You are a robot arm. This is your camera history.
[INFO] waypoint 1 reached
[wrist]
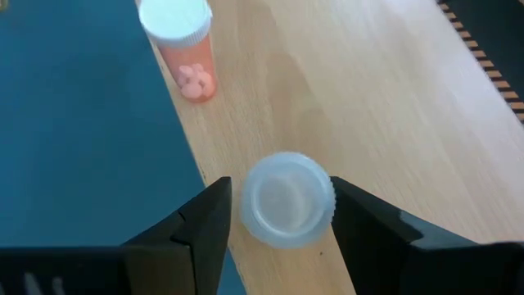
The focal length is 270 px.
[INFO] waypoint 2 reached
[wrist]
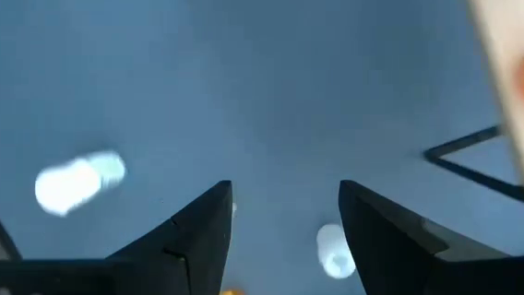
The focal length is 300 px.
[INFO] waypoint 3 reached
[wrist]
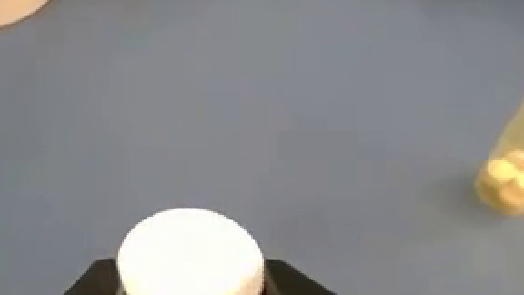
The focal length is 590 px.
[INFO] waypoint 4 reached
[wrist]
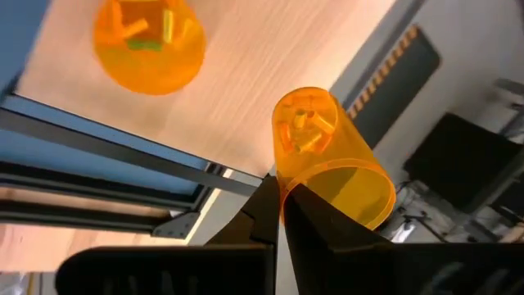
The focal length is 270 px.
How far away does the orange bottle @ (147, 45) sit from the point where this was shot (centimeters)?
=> 11.0
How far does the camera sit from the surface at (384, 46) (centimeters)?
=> 151.0
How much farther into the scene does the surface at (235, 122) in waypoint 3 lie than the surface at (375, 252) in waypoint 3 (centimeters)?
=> 3.8
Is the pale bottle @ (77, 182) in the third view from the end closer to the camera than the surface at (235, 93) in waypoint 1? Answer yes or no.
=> no
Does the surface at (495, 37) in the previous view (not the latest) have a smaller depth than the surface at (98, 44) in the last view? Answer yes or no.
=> no
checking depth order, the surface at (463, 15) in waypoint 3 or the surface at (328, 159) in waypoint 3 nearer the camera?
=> surface at (328, 159) in waypoint 3
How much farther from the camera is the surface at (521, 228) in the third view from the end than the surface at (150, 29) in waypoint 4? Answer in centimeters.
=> 21.0
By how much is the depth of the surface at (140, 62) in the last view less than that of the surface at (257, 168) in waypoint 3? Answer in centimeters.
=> 13.4
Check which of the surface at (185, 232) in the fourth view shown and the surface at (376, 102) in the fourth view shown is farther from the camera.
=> surface at (376, 102) in the fourth view shown
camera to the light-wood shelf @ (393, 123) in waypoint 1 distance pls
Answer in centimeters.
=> 15.9
